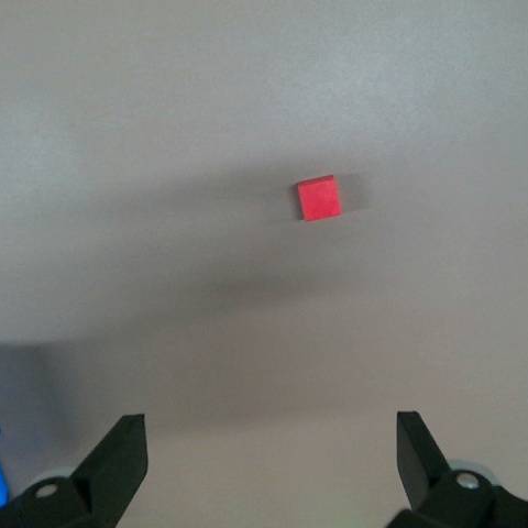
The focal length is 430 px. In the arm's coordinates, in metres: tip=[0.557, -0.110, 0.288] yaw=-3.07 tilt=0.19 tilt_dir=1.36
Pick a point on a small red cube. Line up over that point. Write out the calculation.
Small red cube: at (319, 199)
Spot straight below the gripper: (302, 241)
Offset right in the image ≈ 0.017 m
Offset up in the image ≈ 0.047 m
Image right, in the arm's axes = (cos(yaw), sin(yaw)) = (cos(-3.07), sin(-3.07)) = (-0.997, -0.072)
Image up, in the arm's axes = (-sin(yaw), cos(yaw)) = (0.072, -0.997)
Move = offset right · image right + offset up · image up = 0.017 · (-0.997, -0.072) + 0.047 · (0.072, -0.997) = (-0.014, -0.048) m
Target = tip + move = (0.557, -0.110) + (-0.014, -0.048) = (0.543, -0.158) m
Distance to move = √((-0.014)² + (-0.048)²) = 0.050 m
Lined up before the move (within 0.02 m)? 0.050 ≥ 0.02, so no
